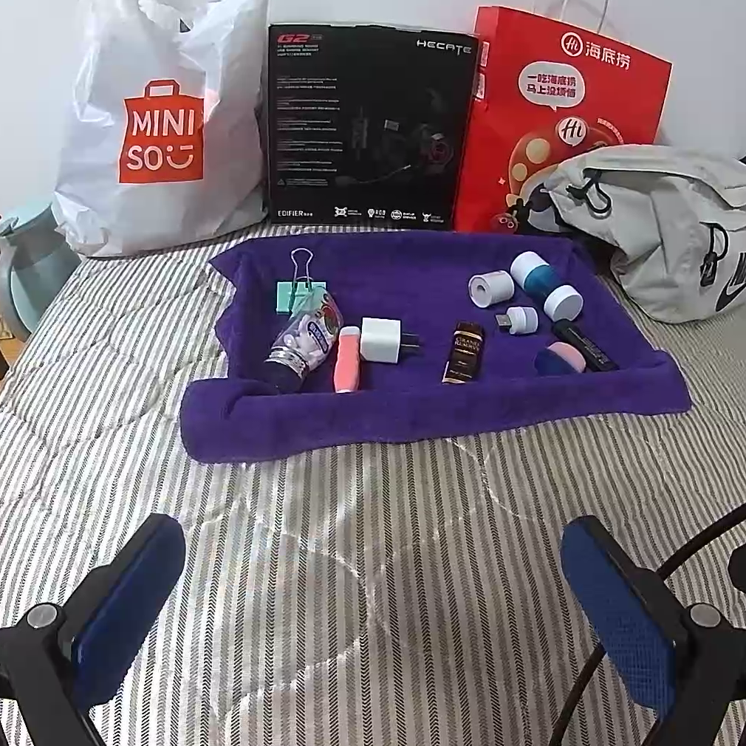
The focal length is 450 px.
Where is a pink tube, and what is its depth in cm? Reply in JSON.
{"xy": [348, 360], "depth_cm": 31.5}
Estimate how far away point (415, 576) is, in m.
0.231
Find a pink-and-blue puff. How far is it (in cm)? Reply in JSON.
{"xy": [560, 358], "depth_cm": 32.6}
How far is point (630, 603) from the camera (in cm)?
7.2
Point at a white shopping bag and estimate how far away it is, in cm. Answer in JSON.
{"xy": [159, 120], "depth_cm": 32.9}
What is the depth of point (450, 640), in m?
0.206
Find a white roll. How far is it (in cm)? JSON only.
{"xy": [490, 288], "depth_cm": 38.1}
